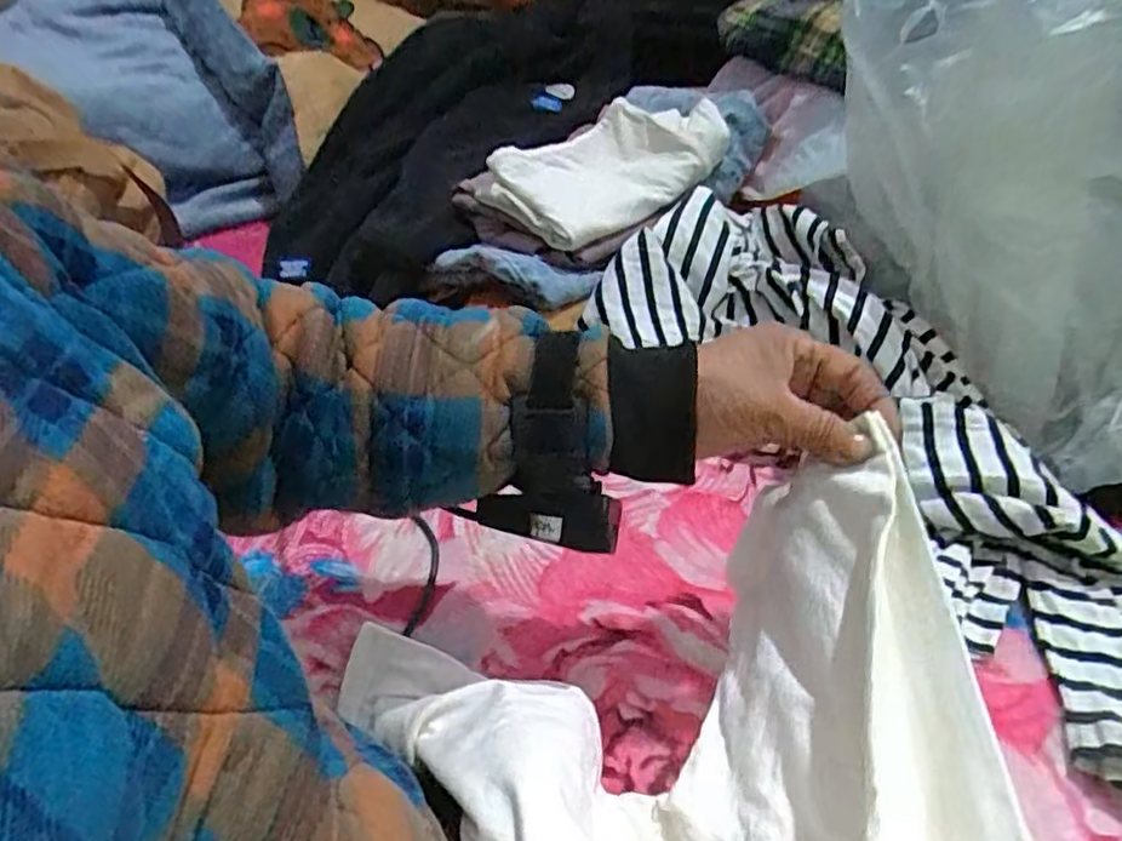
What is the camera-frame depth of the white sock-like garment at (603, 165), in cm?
66.4
